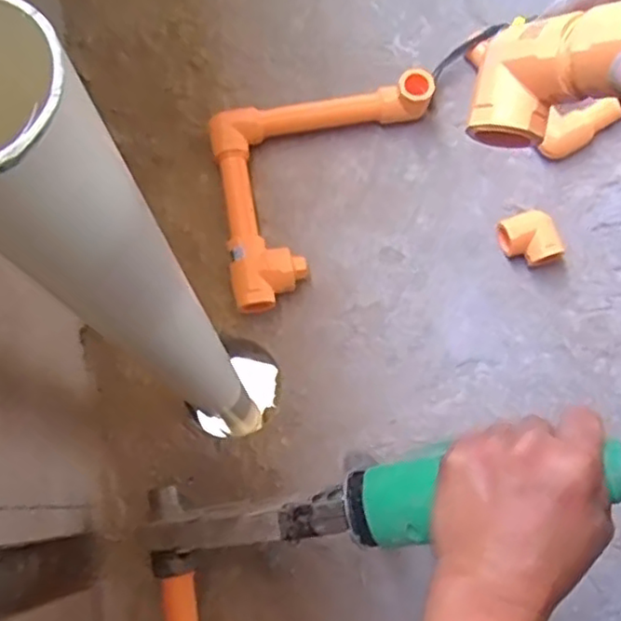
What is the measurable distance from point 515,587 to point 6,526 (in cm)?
28.7

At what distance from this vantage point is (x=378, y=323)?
0.620 m

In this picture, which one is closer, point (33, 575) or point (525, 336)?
point (33, 575)

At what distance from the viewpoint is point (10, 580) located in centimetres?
46.5

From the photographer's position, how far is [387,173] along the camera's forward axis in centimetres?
66.2

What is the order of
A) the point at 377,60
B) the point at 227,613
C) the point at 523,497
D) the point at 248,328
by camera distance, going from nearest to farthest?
1. the point at 523,497
2. the point at 227,613
3. the point at 248,328
4. the point at 377,60

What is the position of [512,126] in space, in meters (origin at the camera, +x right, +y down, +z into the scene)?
(0.085, -0.077, 0.277)

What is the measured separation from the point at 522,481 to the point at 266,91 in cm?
47.7

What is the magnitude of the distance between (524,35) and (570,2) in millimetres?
26

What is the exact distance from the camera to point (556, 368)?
61.3 centimetres

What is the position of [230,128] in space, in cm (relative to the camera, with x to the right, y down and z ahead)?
(-7.7, -17.5, 63.1)

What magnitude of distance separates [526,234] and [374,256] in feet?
0.463

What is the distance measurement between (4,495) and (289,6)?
1.831ft

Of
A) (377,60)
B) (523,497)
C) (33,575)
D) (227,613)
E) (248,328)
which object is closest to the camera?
(523,497)

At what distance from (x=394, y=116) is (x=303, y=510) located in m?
0.398

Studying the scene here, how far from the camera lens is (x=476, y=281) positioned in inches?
24.79

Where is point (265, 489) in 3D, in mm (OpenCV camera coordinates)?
(-39, 154, 568)

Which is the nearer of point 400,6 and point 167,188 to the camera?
point 167,188

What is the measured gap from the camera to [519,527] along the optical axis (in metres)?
0.344

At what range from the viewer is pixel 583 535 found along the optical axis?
343mm

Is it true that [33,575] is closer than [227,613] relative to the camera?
Yes

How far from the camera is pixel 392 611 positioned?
55.5 centimetres

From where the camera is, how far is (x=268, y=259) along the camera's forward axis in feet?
1.962
